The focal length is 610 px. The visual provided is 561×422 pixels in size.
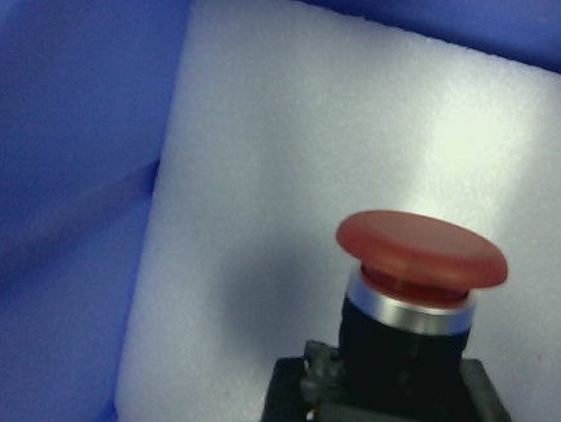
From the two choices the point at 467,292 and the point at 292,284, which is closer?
the point at 467,292

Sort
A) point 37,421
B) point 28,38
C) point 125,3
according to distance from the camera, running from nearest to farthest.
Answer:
point 28,38 < point 125,3 < point 37,421

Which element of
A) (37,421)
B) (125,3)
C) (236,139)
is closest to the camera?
(125,3)

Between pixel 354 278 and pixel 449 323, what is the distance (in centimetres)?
2.4

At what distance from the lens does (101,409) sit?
0.196 metres

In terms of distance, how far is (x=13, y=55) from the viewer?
0.096 m

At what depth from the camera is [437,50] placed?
0.530 feet

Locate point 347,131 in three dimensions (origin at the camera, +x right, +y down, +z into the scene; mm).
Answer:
(19, -23, 171)

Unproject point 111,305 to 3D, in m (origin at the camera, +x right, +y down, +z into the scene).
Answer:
(-0.047, 0.026, 0.178)

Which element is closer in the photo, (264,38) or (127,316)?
(264,38)

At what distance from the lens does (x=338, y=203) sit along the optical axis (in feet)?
0.580

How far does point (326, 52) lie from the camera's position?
166 mm

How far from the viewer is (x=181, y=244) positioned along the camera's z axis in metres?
0.186

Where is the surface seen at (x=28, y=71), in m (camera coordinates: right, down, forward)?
(-0.041, -0.023, 0.101)

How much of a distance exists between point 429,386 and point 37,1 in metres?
0.108

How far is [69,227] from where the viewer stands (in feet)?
0.445

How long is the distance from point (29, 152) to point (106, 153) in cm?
3.2

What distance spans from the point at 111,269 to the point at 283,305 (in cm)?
5.1

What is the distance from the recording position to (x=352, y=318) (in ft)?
0.468

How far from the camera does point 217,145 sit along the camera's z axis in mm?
177

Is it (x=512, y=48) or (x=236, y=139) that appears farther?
(x=236, y=139)

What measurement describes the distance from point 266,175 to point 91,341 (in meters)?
0.065

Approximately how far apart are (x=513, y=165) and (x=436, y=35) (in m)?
0.042
